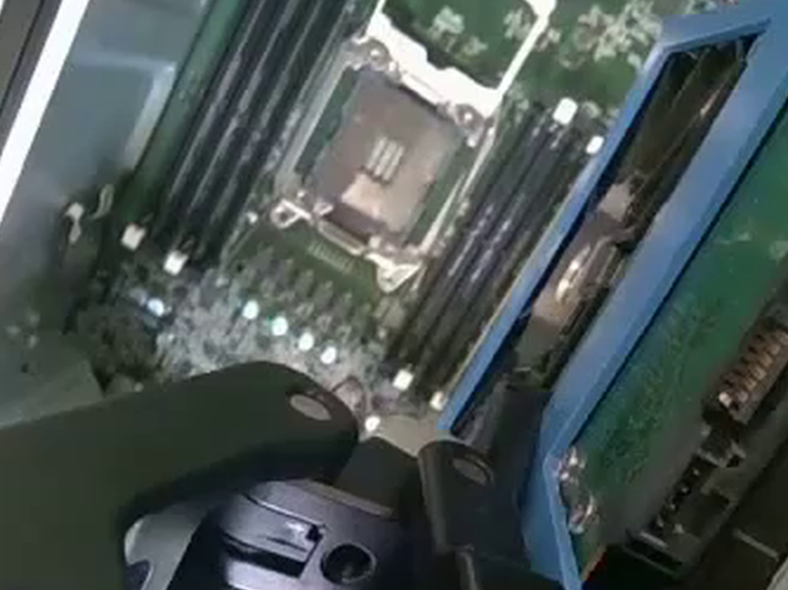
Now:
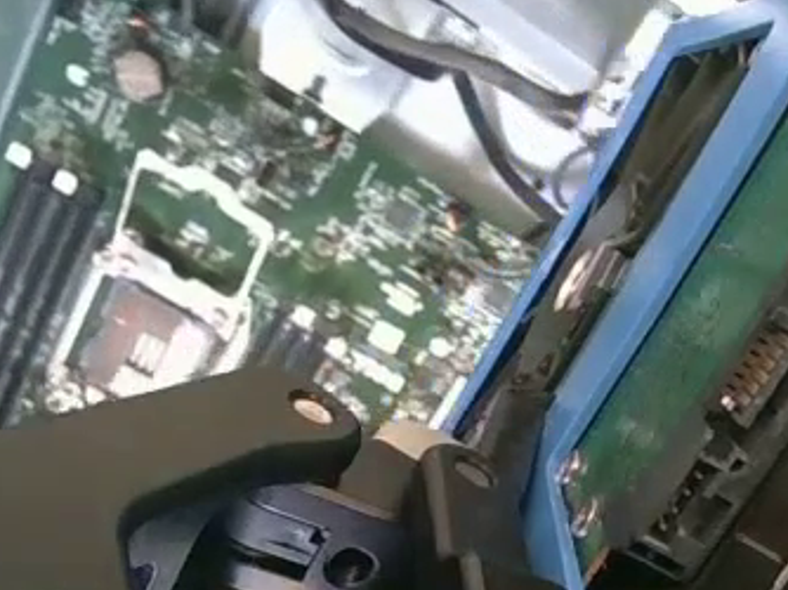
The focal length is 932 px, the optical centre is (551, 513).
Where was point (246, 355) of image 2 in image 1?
[486, 163]
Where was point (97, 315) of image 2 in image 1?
[337, 114]
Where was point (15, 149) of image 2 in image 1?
out of view
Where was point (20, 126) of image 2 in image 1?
out of view
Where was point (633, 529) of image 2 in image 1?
moved
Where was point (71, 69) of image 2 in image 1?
out of view
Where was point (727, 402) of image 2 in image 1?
moved
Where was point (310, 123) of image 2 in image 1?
out of view
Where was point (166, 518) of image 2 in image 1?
on the gripper
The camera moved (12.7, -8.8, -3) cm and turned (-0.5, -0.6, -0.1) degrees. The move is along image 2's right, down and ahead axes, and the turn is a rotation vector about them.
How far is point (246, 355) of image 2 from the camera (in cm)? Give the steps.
In image 1: (486, 163)
Lens distortion: small
Without the rotation = (486, 163) rotated by (0.5, 0.6, 0.1) degrees = (496, 154)
Disparity in x = 496 - 246 = 250 px
Pixels from centre = 496 - 551 = -55 px
Depth = (focal length * move right - pixels from centre * move ahead) / disparity = (932 * 12.7 - (-55) * (-3)) / 250 = (11836.4 - 165) / 250 = 11671.4 / 250 = 46.7 cm
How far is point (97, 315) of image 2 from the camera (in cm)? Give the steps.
In image 1: (337, 114)
Lens distortion: small
Without the rotation = (337, 114) rotated by (0.5, 0.6, 0.1) degrees = (347, 105)
Disparity in x = 347 - 97 = 250 px
Pixels from centre = 347 - 551 = -204 px
Depth = (focal length * move right - pixels from centre * move ahead) / disparity = (932 * 12.7 - (-204) * (-3)) / 250 = (11836.4 - 612) / 250 = 11224.4 / 250 = 44.9 cm
